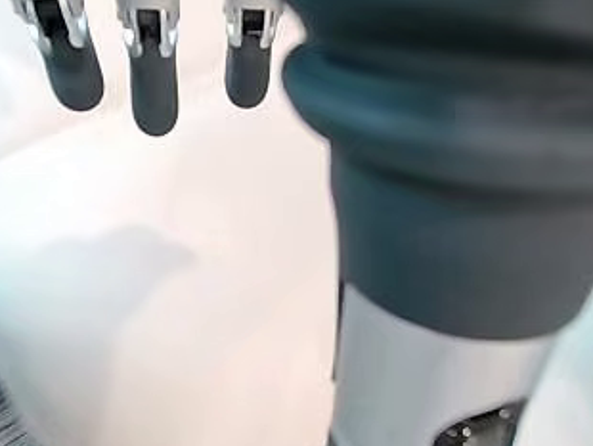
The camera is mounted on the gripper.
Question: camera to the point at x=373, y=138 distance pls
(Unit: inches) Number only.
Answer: 2

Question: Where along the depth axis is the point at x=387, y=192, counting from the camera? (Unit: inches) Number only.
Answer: 2

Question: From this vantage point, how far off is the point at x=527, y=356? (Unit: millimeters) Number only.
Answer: 64

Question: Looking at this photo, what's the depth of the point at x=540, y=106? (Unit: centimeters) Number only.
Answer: 5

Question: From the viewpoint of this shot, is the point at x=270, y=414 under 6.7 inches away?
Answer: no

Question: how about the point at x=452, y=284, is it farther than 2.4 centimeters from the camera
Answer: yes

